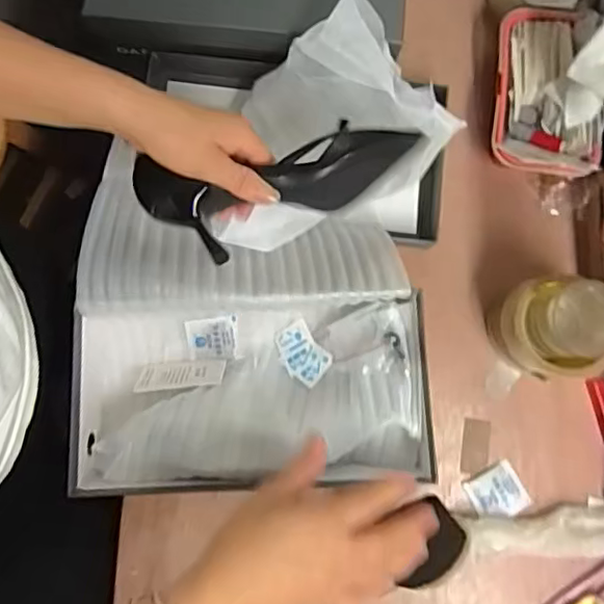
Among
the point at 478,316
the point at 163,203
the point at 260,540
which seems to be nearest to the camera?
the point at 260,540

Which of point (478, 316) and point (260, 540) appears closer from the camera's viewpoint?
point (260, 540)

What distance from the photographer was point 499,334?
58.1cm

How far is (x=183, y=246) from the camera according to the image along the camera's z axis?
532 millimetres

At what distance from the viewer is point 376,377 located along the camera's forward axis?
0.532m

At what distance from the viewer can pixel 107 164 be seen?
56.8 centimetres

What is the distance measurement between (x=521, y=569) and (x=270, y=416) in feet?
0.891

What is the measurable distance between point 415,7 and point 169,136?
1.274 ft

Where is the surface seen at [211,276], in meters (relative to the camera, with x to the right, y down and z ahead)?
(-0.078, -0.026, 0.528)

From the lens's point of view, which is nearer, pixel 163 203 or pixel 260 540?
pixel 260 540

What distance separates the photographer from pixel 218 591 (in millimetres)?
399

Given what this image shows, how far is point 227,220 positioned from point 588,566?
1.452 feet

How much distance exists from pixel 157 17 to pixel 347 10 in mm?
179

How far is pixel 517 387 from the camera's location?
62.7cm

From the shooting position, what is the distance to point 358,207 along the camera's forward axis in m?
0.589

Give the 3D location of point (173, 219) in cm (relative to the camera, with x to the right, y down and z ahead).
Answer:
(-10.0, -6.6, 47.0)

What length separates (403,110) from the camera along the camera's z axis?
0.517 metres

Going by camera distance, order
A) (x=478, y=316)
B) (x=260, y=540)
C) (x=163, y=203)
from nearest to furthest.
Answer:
(x=260, y=540) → (x=163, y=203) → (x=478, y=316)

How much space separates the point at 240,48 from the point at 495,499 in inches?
19.05

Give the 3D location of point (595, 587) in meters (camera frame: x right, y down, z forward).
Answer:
(0.255, 0.242, 0.602)

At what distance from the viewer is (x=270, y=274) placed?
533 millimetres

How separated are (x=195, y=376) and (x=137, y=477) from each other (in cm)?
9.4
